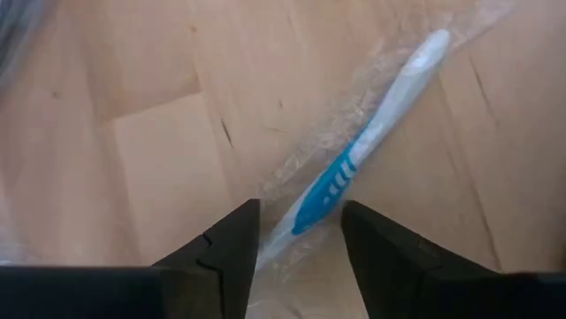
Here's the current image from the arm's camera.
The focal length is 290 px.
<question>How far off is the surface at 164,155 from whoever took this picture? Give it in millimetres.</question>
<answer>I'd say 117 millimetres.</answer>
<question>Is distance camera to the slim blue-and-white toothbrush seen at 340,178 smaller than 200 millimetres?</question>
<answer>Yes</answer>
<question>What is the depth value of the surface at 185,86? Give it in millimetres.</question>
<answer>It's about 118 millimetres away.</answer>
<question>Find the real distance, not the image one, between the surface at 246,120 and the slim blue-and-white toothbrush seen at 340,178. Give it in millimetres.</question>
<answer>Around 43 millimetres, point to point.</answer>
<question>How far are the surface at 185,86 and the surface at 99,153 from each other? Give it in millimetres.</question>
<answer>Close to 45 millimetres.</answer>
